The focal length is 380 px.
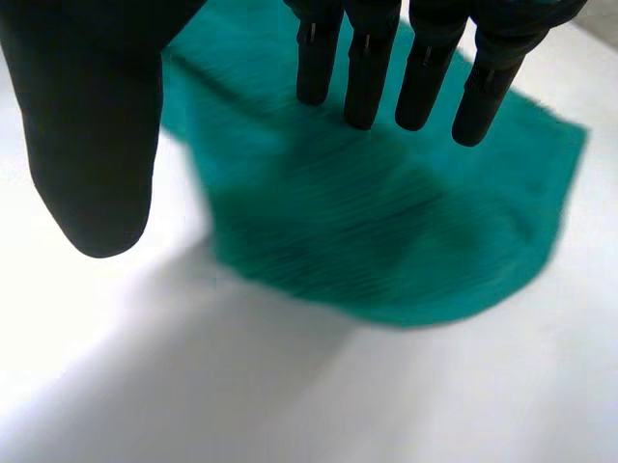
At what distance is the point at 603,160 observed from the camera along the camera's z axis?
344 millimetres

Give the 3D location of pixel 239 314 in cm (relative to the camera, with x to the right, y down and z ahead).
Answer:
(-2.9, 3.8, 16.6)

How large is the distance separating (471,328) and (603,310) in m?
0.11

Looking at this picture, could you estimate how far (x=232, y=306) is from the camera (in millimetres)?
167

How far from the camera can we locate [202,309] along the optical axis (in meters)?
0.16

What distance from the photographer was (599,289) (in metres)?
0.24

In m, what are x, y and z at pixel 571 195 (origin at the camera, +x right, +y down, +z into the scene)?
(0.206, -0.026, 0.293)

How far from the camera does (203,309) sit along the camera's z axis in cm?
16.3

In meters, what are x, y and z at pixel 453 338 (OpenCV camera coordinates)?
(0.074, 0.055, 0.189)

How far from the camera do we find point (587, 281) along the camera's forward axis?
0.24 meters

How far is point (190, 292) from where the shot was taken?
0.17 meters

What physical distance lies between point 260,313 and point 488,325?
120 mm

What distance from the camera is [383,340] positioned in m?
0.18

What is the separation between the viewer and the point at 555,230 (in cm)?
26.1
